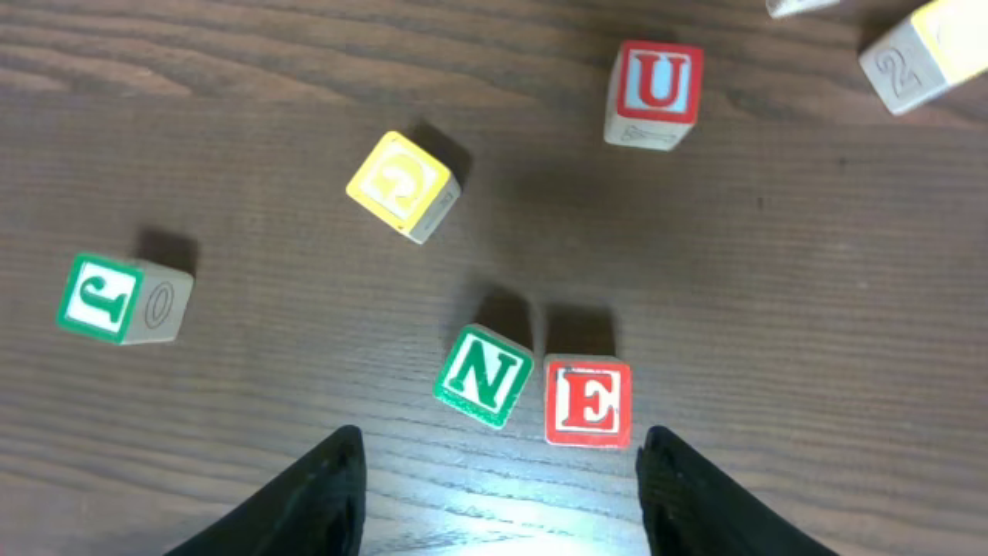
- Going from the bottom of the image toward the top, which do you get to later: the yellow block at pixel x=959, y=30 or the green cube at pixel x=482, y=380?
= the yellow block
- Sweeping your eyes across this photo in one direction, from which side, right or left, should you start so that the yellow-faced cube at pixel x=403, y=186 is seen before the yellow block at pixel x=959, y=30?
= left
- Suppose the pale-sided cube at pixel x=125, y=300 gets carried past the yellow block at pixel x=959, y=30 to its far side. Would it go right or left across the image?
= right
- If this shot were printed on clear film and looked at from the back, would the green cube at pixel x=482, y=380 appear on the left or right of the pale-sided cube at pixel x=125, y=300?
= left
